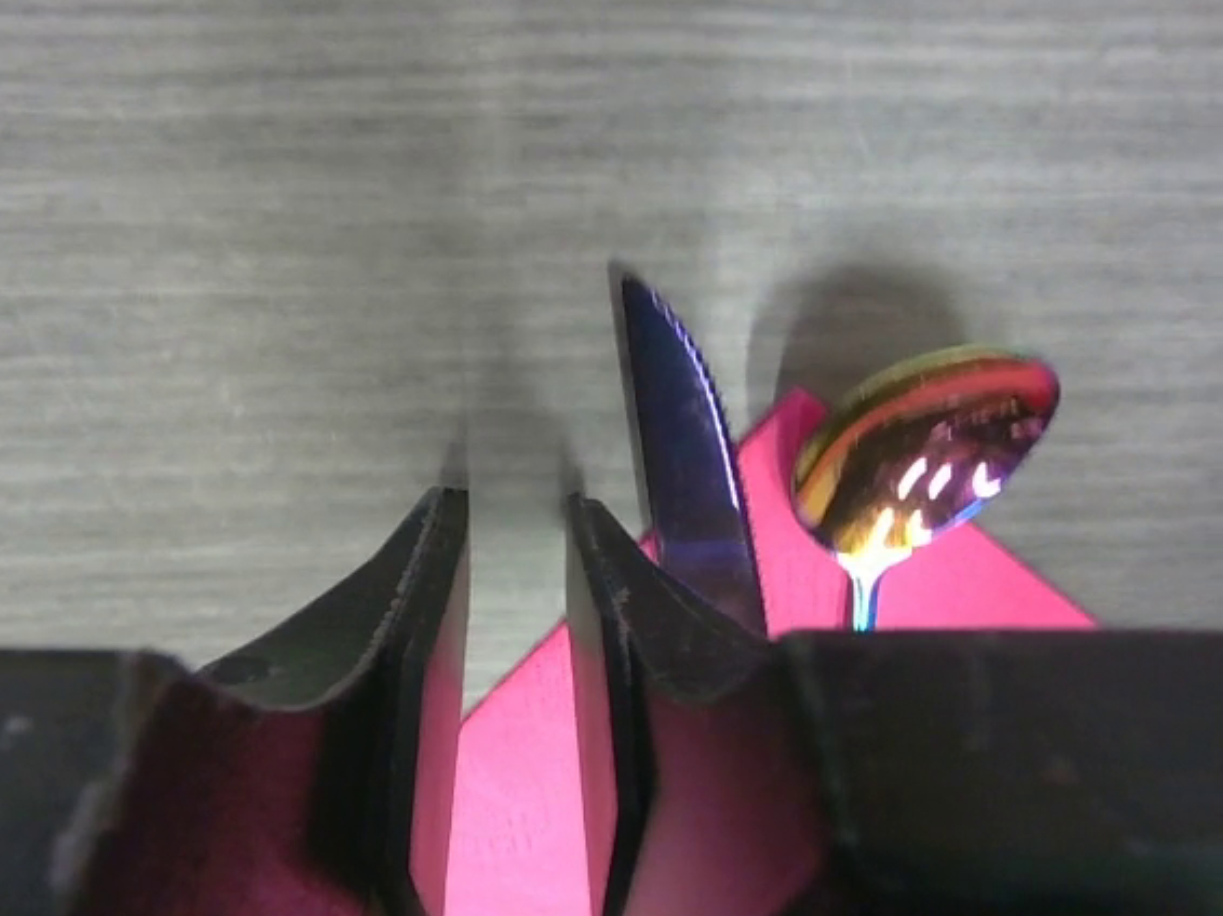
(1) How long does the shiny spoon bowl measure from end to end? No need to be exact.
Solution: about 4cm
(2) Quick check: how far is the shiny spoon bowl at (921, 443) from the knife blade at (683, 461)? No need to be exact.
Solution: about 4cm
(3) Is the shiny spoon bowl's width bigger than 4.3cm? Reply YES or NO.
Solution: NO
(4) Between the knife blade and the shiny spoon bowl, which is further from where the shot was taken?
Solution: the knife blade
